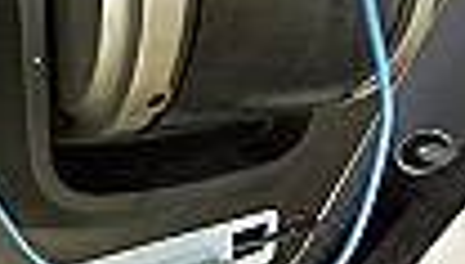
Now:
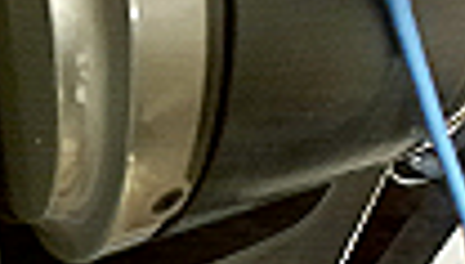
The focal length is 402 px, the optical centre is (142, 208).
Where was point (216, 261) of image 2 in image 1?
[210, 180]
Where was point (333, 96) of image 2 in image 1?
[275, 25]
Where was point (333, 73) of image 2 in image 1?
[274, 9]
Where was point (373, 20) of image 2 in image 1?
out of view
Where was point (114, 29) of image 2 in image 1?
out of view
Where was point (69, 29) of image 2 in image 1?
out of view
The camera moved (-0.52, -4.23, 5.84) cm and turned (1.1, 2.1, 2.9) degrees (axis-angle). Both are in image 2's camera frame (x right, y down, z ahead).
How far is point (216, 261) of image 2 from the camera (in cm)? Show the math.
Match in image 1: (210, 180)
Lens distortion: small
With the camera's turn undone = (210, 180) rotated by (-1.1, -2.1, -2.9) degrees = (194, 185)
Disparity in y = 185 − 261 = -76 px
Pixels from centre = 185 − 208 = -23 px
Depth = (focal length × move down − pixels from centre × move ahead) / disparity = (402 × (-4.23) − (-23) × 5.84) / (-76) = (-1700.46 − (-134.32)) / (-76) = -1566.14 / (-76) = 20.6 cm
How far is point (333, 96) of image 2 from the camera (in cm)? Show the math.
Match in image 1: (275, 25)
Lens distortion: small
With the camera's turn undone = (275, 25) rotated by (-1.1, -2.1, -2.9) degrees = (249, 30)
Disparity in x = 249 − 333 = -84 px
Pixels from centre = 249 − 142 = 107 px
Depth = (focal length × move right − pixels from centre × move ahead) / disparity = (402 × (-0.52) − 107 × 5.84) / (-84) = (-209.04 − 624.88) / (-84) = -833.92 / (-84) = 9.9 cm
